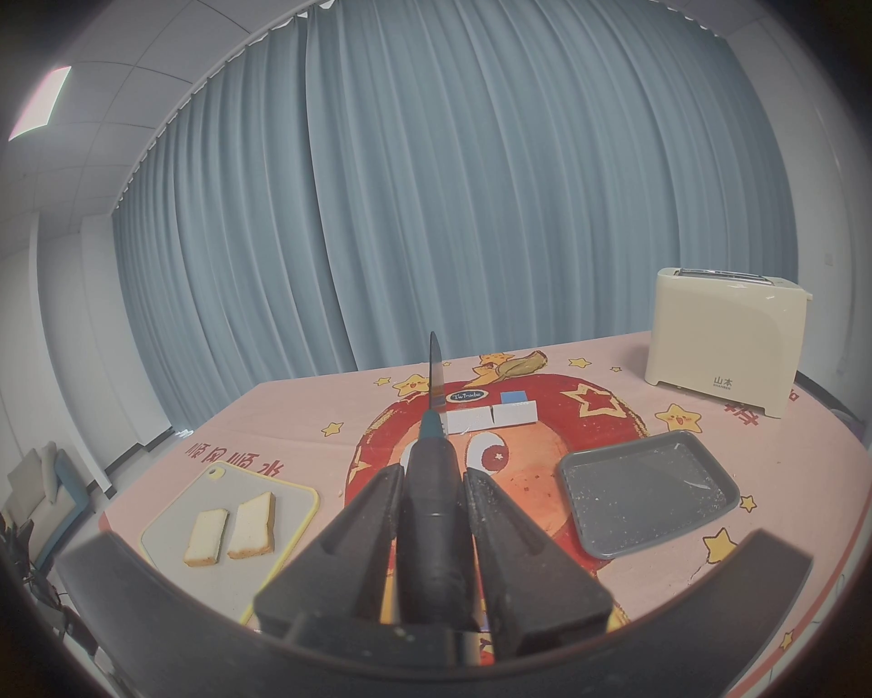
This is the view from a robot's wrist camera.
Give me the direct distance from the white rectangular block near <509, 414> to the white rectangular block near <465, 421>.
2.1 inches
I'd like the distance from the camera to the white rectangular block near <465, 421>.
11.3 inches
